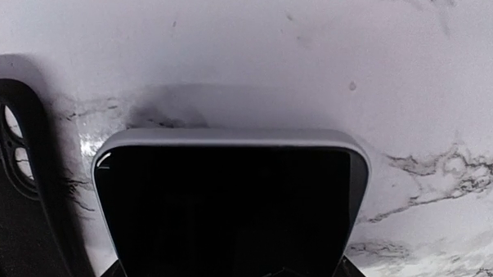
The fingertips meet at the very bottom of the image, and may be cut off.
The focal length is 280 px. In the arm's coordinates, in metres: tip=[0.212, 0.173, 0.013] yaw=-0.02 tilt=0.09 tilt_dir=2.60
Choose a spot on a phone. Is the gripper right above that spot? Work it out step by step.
Phone: at (230, 223)
Spot straight below the gripper: (229, 274)
Gap right in the image ≈ 0.001 m
Gap up in the image ≈ 0.032 m
Image right, in the arm's axes = (cos(yaw), sin(yaw)) = (cos(-0.02), sin(-0.02)) = (1.000, -0.020)
Image up, in the arm's axes = (-sin(yaw), cos(yaw)) = (0.020, 1.000)
Move = gap right × image right + gap up × image up = 0.001 × (1.000, -0.020) + 0.032 × (0.020, 1.000) = (0.002, 0.032) m
Target = tip + move = (0.212, 0.173) + (0.002, 0.032) = (0.214, 0.205) m
Length of the move = √(0.002² + 0.032²) = 0.032 m
Lined up (within 0.02 m)? 0.032 ≥ 0.02, so no
